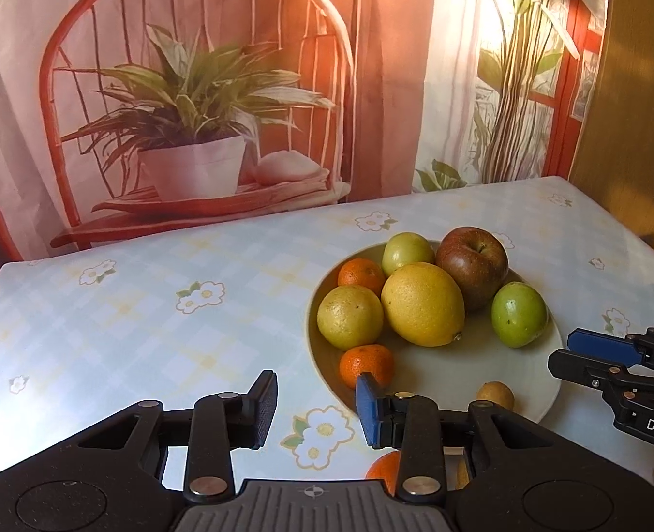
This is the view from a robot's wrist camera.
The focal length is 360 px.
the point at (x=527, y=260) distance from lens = 34.4 cm.
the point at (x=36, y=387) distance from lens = 21.8 cm.
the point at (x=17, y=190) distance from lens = 36.4 cm.
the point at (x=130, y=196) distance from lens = 44.5 cm.
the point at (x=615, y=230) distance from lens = 40.1 cm.
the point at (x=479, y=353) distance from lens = 25.1 cm.
